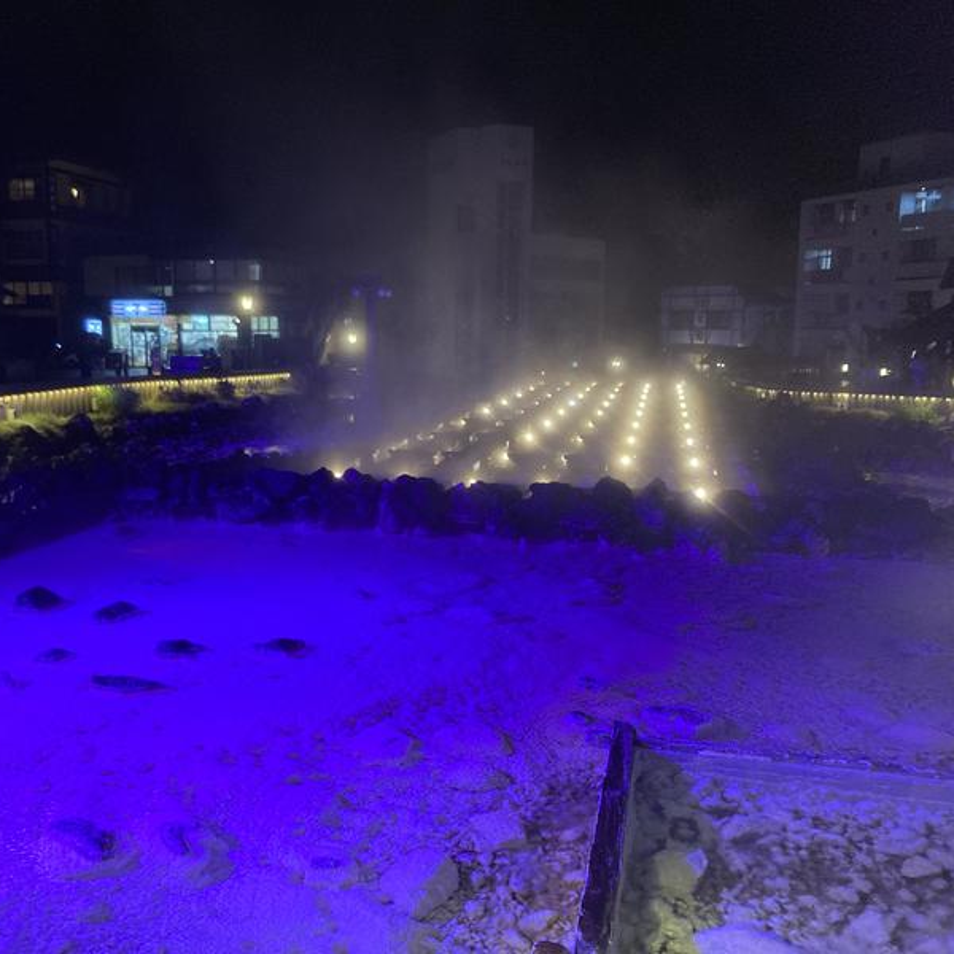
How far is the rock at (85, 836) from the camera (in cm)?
464.8
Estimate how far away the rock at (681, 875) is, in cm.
403.5
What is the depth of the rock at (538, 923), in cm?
398.2
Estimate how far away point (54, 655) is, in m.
7.40
